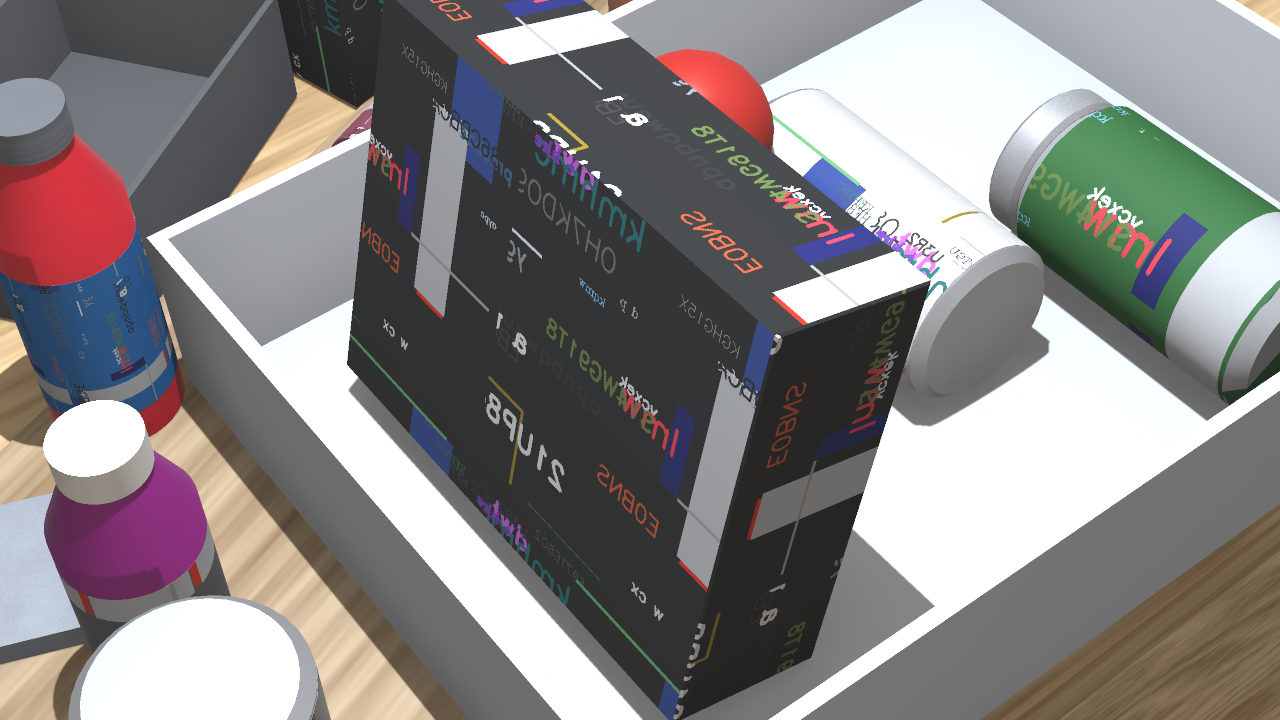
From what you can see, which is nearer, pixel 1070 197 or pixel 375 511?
pixel 375 511

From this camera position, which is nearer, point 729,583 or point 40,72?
point 729,583

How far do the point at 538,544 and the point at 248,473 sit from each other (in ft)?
0.427

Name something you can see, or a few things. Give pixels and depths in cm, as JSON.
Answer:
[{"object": "jar", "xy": [1148, 236], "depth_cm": 72.5}]

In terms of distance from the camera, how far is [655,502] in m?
0.615

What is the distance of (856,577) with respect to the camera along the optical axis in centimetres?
69.8

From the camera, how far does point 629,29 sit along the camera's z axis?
31.79 inches

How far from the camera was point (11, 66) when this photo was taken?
872 millimetres

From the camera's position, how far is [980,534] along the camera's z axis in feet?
2.323

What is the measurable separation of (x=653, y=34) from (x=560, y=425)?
0.762 feet

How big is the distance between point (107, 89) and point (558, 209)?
361 mm

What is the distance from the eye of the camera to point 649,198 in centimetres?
58.8

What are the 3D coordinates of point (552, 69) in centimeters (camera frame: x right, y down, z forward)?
(-2.8, -9.2, 63.7)

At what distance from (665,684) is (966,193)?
0.934ft

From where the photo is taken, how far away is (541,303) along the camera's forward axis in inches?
25.01

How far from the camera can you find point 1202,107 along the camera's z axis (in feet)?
2.718

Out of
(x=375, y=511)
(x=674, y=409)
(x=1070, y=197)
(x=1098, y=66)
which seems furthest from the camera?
(x=1098, y=66)

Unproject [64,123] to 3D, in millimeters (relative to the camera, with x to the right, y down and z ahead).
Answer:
(-190, -78, 668)
